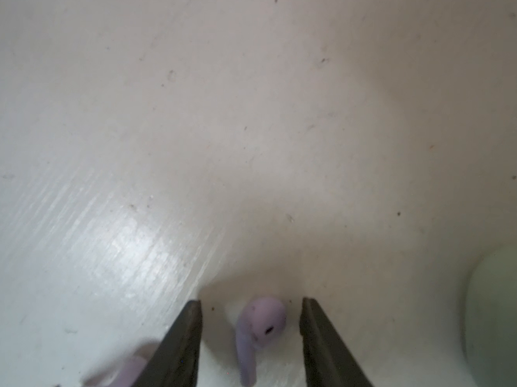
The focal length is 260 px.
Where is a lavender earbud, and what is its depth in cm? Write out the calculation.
Pixel: (261, 322)
Opposite edges: (239, 364), (274, 298)
Size in pixels = √((274 − 239)² + (364 − 298)²) = 75 px
Real size ≈ 2.8 cm
Distance = focal length × real size ÷ size in pixels = 260 × 2.8 ÷ 75 = 9.7 cm
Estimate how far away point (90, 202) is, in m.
0.093
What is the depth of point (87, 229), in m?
0.094
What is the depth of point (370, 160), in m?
0.096
